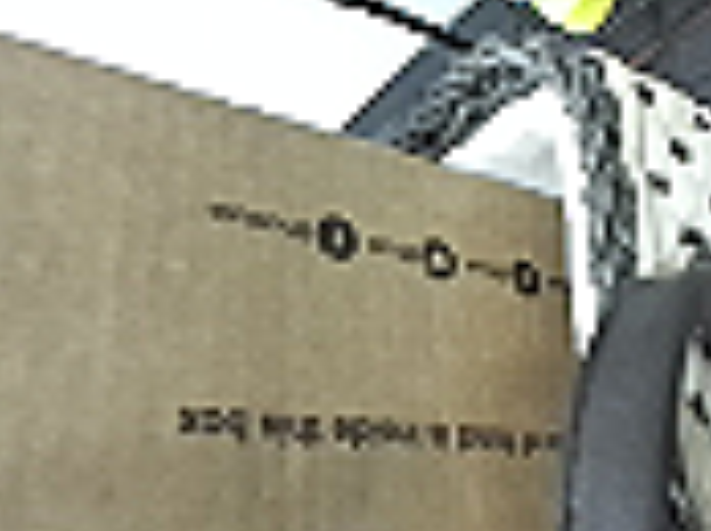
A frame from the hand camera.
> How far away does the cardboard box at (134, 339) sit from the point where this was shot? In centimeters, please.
About 19.4 centimeters from the camera.
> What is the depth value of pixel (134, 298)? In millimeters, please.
Looks like 197 millimeters.
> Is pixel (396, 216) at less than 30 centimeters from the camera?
Yep
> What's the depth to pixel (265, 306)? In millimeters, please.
Close to 211 millimeters.
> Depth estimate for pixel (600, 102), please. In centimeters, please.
Around 22.9 centimeters.
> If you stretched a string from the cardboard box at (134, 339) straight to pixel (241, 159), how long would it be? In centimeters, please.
Just about 6.2 centimeters.
